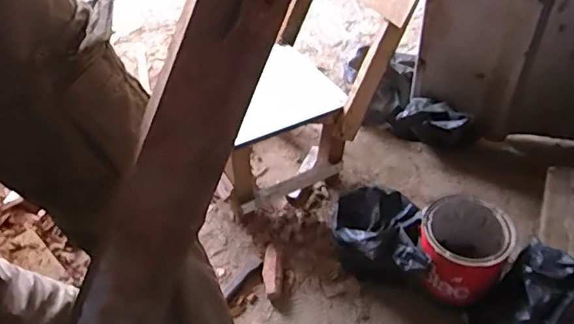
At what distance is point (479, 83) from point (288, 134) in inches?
18.37

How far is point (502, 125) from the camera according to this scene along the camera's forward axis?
1211 millimetres

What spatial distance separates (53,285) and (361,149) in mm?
779

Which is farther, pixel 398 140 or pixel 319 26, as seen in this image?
pixel 319 26

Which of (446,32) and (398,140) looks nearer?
(446,32)

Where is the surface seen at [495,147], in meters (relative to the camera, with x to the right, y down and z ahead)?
(0.512, -0.036, 1.244)

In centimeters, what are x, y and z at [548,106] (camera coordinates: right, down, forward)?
(63.1, -13.5, 122.3)

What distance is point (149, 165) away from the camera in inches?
13.56

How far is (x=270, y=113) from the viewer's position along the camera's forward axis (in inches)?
38.53

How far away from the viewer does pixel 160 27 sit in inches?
68.96

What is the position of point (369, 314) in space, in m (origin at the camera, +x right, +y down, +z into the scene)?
(0.152, 0.281, 0.934)

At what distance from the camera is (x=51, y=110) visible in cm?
40.3

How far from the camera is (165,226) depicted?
0.356 meters

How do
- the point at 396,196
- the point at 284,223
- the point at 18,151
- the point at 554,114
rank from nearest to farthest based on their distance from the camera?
the point at 18,151 → the point at 396,196 → the point at 284,223 → the point at 554,114

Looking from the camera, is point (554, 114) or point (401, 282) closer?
point (401, 282)

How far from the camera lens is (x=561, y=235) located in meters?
0.952

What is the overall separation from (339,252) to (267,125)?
0.946 ft

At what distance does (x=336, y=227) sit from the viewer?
91.2 centimetres

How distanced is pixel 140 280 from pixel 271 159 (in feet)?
2.883

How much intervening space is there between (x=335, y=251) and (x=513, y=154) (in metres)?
0.542

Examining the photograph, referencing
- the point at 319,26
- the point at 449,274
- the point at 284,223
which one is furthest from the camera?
the point at 319,26

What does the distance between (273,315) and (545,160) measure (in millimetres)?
757

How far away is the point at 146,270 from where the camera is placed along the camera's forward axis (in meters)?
0.359
